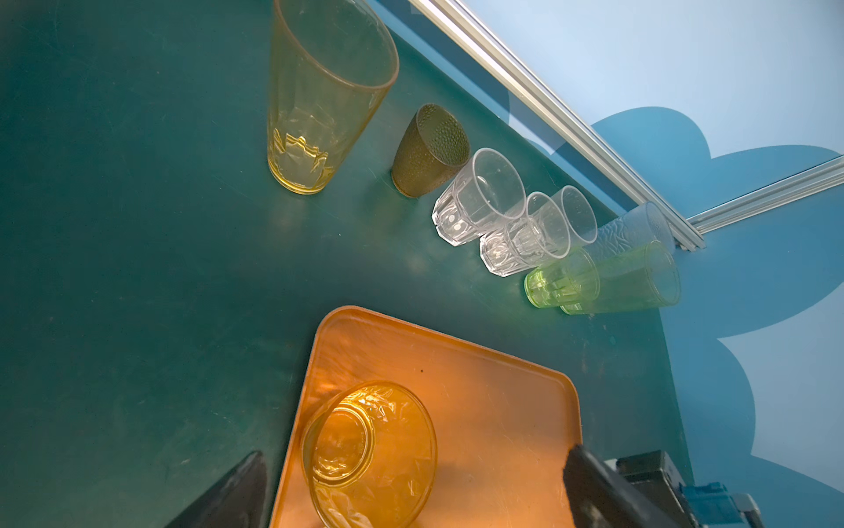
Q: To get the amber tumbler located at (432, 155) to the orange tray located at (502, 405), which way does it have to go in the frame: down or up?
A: down
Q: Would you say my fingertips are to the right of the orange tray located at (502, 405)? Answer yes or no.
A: no
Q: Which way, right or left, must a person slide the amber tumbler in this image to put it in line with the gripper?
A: left
